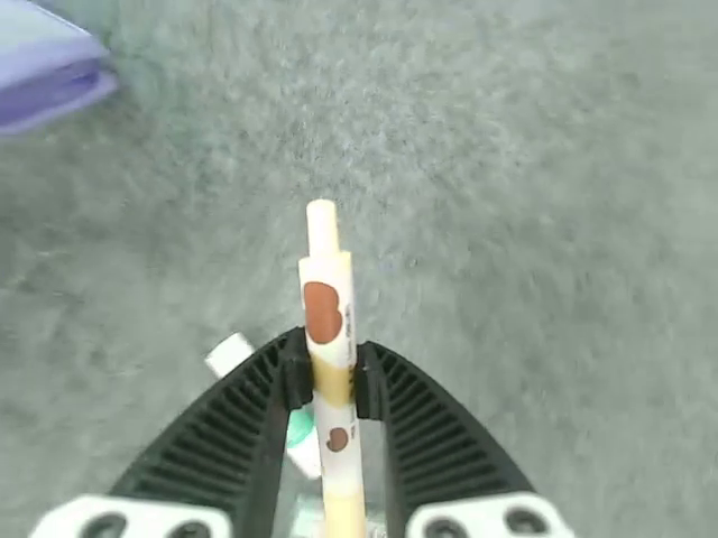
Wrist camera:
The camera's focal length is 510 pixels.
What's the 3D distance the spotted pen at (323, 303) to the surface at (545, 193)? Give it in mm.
about 205 millimetres

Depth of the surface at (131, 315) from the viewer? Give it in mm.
about 253 millimetres

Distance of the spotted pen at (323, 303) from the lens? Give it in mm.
about 120 millimetres

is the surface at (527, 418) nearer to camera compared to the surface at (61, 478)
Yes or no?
no

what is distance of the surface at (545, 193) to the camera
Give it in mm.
about 284 millimetres

